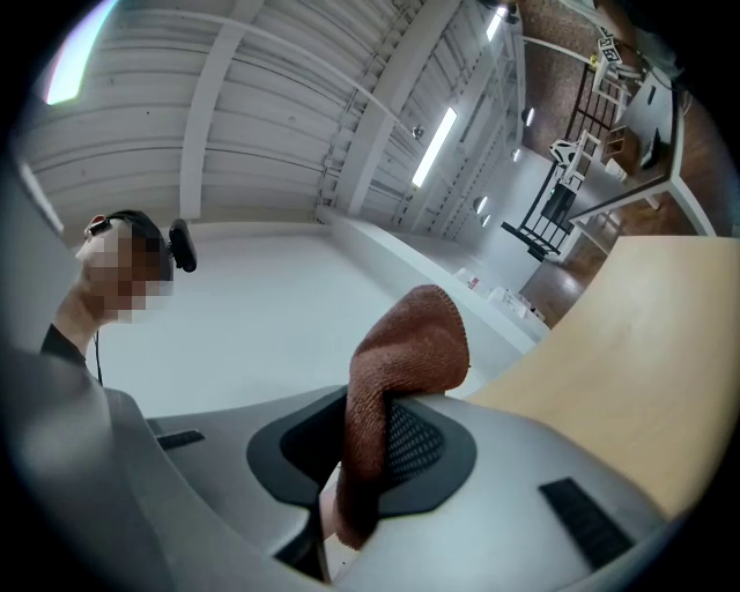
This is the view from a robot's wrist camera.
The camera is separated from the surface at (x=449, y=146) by 2.46 m.
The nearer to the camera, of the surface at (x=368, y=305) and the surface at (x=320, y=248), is the surface at (x=368, y=305).
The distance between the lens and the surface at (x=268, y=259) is 1.09 m.
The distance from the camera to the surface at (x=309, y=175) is 1.54 m.
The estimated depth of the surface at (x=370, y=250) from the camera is 1.54 m.
